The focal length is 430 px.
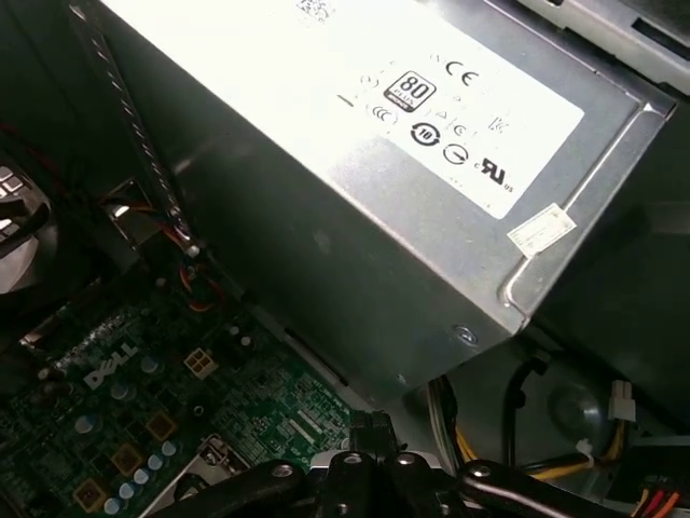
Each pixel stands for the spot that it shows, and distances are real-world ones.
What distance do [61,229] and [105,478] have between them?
11.1cm

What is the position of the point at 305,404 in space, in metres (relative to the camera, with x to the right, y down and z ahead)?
(-0.019, 0.068, 0.206)

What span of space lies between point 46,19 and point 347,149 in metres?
0.098

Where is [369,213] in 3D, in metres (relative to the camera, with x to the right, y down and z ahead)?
(0.005, -0.011, 0.088)

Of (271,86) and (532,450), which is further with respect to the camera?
(532,450)

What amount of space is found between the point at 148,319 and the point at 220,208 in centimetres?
8.8

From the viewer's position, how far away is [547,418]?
0.226 meters

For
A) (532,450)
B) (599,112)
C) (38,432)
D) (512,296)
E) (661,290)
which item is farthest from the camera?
(532,450)

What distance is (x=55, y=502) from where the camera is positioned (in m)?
0.178

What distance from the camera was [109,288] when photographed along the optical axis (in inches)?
8.52

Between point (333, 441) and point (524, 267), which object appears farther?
point (333, 441)

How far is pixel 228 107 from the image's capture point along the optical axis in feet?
0.317

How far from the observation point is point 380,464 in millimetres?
116

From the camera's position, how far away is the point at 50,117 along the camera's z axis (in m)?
0.142

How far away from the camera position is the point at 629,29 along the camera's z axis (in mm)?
106

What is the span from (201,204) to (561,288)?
0.173 m

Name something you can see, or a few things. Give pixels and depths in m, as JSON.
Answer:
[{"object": "power supply", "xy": [356, 141], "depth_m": 0.094}]

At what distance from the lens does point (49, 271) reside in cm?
15.3
